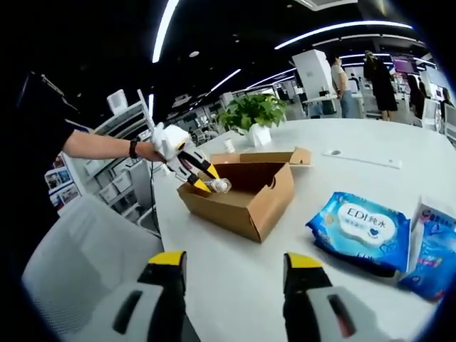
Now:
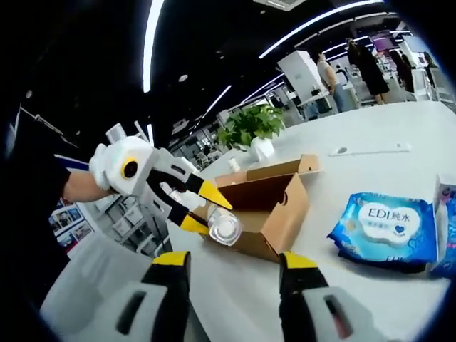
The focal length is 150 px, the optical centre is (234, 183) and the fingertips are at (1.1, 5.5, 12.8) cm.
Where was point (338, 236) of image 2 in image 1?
[316, 225]
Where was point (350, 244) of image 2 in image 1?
[325, 234]
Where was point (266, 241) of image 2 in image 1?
[250, 217]
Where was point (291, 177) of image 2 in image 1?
[281, 165]
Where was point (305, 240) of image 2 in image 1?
[285, 225]
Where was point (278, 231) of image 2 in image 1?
[262, 211]
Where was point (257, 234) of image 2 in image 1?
[243, 208]
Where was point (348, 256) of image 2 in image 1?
[322, 246]
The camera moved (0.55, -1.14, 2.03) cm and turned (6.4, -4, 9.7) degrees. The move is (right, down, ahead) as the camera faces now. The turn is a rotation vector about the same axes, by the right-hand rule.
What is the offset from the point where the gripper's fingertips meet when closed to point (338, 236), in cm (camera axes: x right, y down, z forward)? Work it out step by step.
In image 1: (316, 225)
Lens distortion: too large to triangulate
Depth by eye ≈ 16.2 cm
Right of the camera ≈ 14.4 cm
Down from the camera ≈ 7.3 cm
Offset = (right, down, depth) − fingertips = (14.4, 7.3, 16.2) − (1.1, 5.5, 12.8) = (13.3, 1.8, 3.4) cm
Between the fingers? no
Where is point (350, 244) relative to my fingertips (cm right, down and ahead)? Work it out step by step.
In image 1: (325, 234)
Lens distortion: too large to triangulate
Depth by eye ≈ 14.2 cm
Right of the camera ≈ 15.2 cm
Down from the camera ≈ 8.0 cm
Offset = (right, down, depth) − fingertips = (15.2, 8.0, 14.2) − (1.1, 5.5, 12.8) = (14.1, 2.5, 1.4) cm
Between the fingers? no
